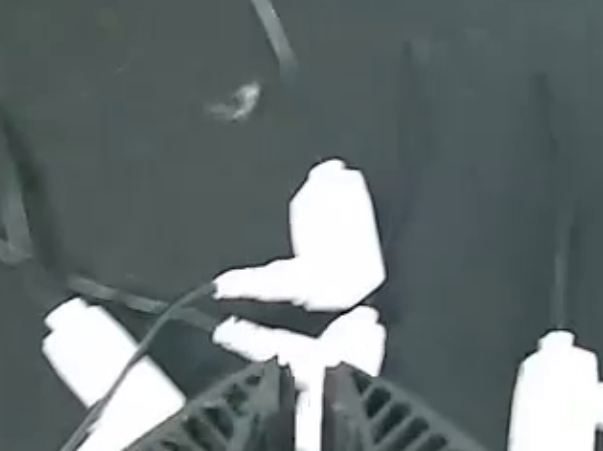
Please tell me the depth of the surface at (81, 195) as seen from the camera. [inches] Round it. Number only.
13
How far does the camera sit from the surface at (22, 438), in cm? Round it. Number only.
31
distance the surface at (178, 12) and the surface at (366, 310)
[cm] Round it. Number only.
14
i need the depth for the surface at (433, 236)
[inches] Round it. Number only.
14
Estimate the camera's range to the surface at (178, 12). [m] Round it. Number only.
0.36
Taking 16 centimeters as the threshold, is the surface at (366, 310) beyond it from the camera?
Yes.
